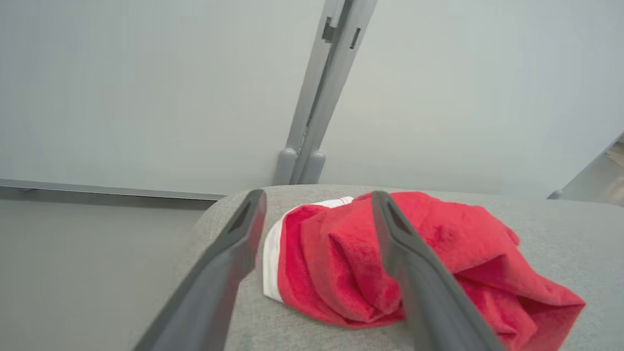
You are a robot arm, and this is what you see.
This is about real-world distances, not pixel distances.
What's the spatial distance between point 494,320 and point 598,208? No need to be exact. 65 cm
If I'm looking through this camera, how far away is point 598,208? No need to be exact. 56 cm
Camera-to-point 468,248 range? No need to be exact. 15 cm
